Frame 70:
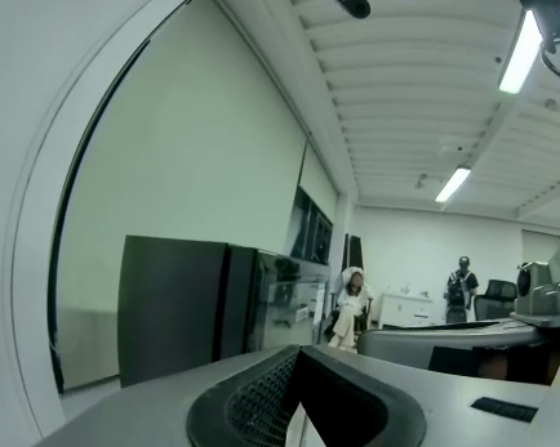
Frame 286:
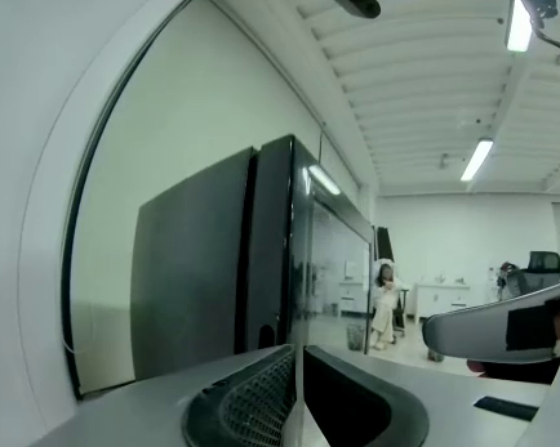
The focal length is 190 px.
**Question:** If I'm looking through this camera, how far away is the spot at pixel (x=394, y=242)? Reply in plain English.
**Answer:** The camera depth at the spot at pixel (x=394, y=242) is 369 cm.

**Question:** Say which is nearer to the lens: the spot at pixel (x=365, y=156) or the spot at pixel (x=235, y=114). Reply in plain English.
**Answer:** Checking the spot at pixel (x=365, y=156) against the spot at pixel (x=235, y=114), the one with less depth is the spot at pixel (x=235, y=114).

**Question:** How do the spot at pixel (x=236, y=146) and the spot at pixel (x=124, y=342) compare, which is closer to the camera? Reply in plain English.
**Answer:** Between the spot at pixel (x=236, y=146) and the spot at pixel (x=124, y=342), the one that comes first in depth is the spot at pixel (x=124, y=342).

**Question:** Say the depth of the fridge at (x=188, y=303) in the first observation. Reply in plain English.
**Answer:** The depth of the fridge at (x=188, y=303) in the first observation is 25 cm.

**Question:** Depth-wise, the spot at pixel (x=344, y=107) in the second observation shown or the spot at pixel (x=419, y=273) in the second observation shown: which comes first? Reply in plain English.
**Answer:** Of the spot at pixel (x=344, y=107) in the second observation shown and the spot at pixel (x=419, y=273) in the second observation shown, the shallower in depth is the spot at pixel (x=344, y=107) in the second observation shown.

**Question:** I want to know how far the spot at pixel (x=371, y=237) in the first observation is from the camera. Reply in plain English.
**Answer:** The distance between the lens and the spot at pixel (x=371, y=237) in the first observation is 407 cm.

